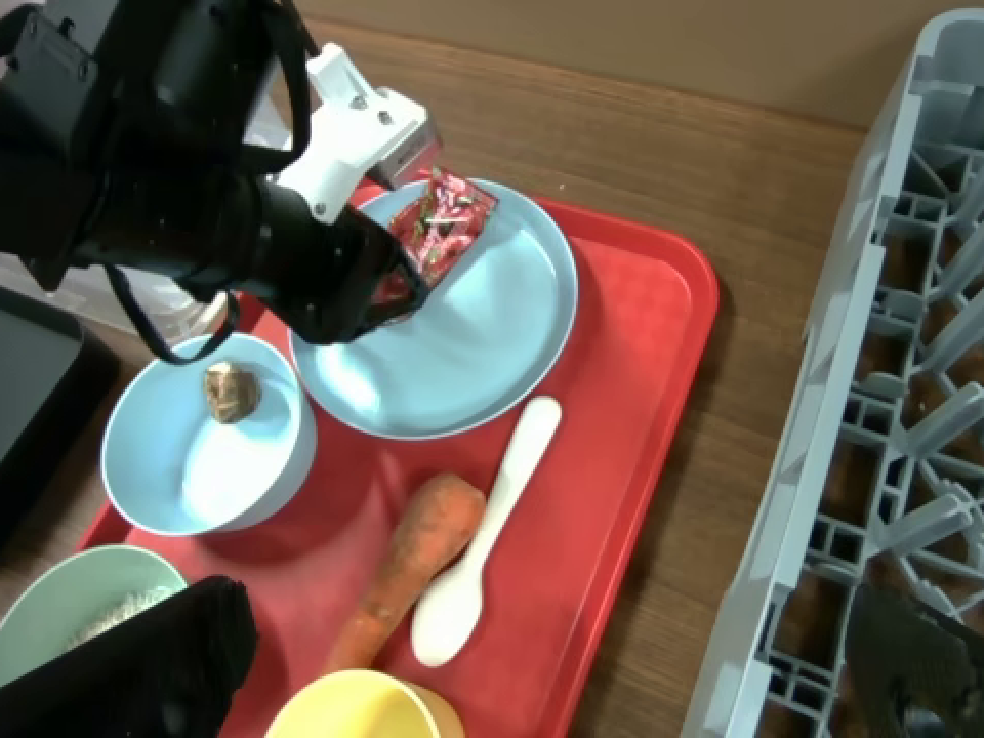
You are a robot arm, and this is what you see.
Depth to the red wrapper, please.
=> 39.9 centimeters
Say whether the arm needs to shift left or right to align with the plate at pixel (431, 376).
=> Left
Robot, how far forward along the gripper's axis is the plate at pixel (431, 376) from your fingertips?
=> 29.8 centimeters
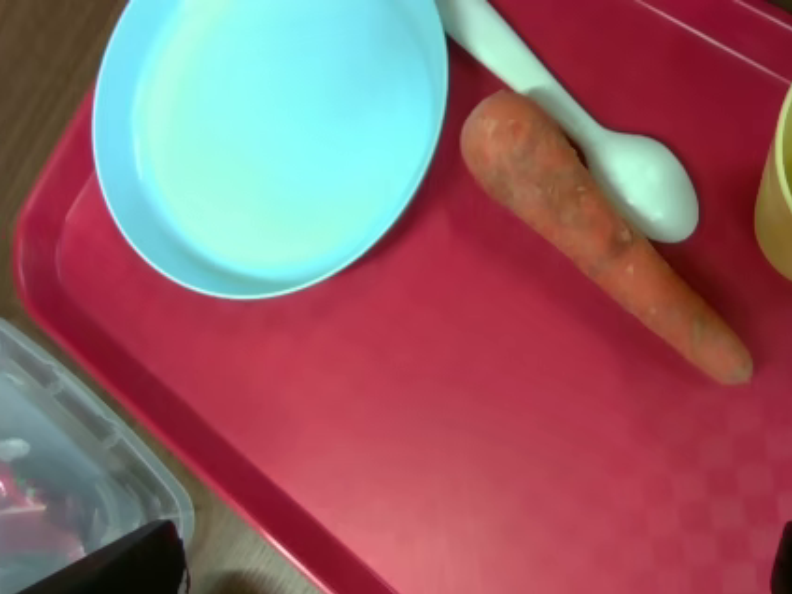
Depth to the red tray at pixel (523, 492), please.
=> 25.8 centimeters
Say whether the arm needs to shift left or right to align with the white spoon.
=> Right
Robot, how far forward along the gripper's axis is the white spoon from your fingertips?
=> 17.4 centimeters
